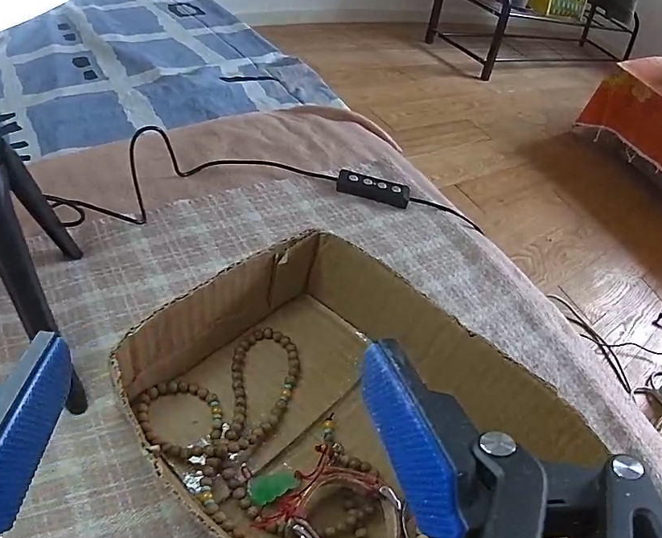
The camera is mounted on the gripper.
[INFO] viewer distance to the spot at pixel x=539, y=312 (cm): 39.7
[INFO] more distant: the spot at pixel x=225, y=133 or the spot at pixel x=187, y=231: spot at pixel x=225, y=133
[INFO] estimated depth of the spot at pixel x=273, y=281 (cm): 31.8
